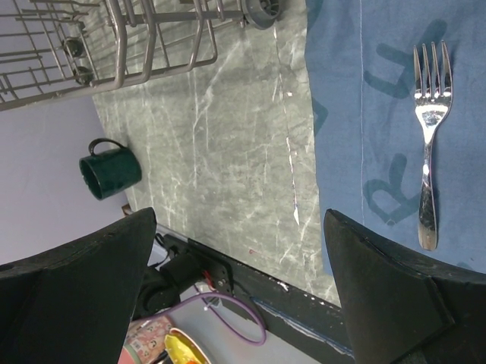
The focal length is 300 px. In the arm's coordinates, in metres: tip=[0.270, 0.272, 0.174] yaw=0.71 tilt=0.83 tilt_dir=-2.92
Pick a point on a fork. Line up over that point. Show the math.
Fork: at (433, 106)
Where the gripper would land: (374, 135)
Gap right in the picture ≈ 0.036 m
Gap up in the picture ≈ 0.031 m
Picture right, in the arm's axes = (cos(yaw), sin(yaw)) = (cos(0.71), sin(0.71)) = (0.758, 0.652)
Picture up, in the arm's axes = (-sin(yaw), cos(yaw)) = (-0.652, 0.758)
Move = gap right * picture right + gap up * picture up = 0.036 * (0.758, 0.652) + 0.031 * (-0.652, 0.758) = (0.007, 0.047) m
Target = tip + move = (0.270, 0.272) + (0.007, 0.047) = (0.277, 0.319) m
Length of the move = sqrt(0.007^2 + 0.047^2) = 0.048 m
Lined up to begin with (within 0.02 m)? 0.048 >= 0.02, so no
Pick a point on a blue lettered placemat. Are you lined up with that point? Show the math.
Blue lettered placemat: at (361, 41)
Where the gripper would land: (374, 135)
Gap right in the picture ≈ -0.024 m
Gap up in the picture ≈ 0.069 m
Picture right, in the arm's axes = (cos(yaw), sin(yaw)) = (cos(0.71), sin(0.71)) = (0.758, 0.652)
Picture up, in the arm's axes = (-sin(yaw), cos(yaw)) = (-0.652, 0.758)
Move = gap right * picture right + gap up * picture up = -0.024 * (0.758, 0.652) + 0.069 * (-0.652, 0.758) = (-0.063, 0.037) m
Target = tip + move = (0.270, 0.272) + (-0.063, 0.037) = (0.207, 0.309) m
Length of the move = sqrt((-0.063)^2 + 0.037^2) = 0.073 m
Lined up (within 0.02 m)? 0.073 >= 0.02, so no
